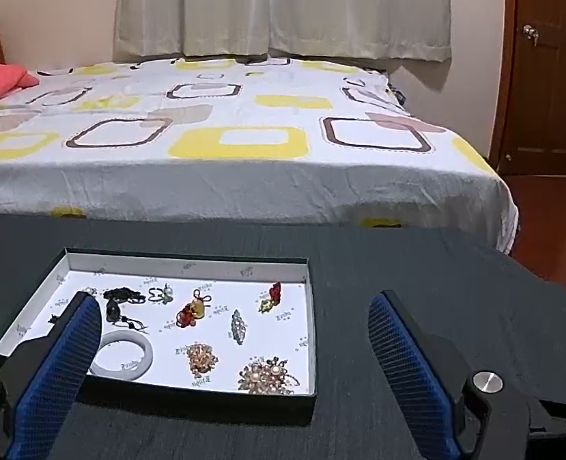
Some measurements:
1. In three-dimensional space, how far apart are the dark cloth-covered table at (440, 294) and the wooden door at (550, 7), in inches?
85.8 in
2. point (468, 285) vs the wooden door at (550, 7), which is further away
the wooden door at (550, 7)
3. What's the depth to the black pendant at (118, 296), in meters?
0.486 m
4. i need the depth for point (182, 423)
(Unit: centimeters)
34.5 cm
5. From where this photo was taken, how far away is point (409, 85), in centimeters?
200.9 cm
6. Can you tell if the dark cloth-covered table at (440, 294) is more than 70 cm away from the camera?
nope
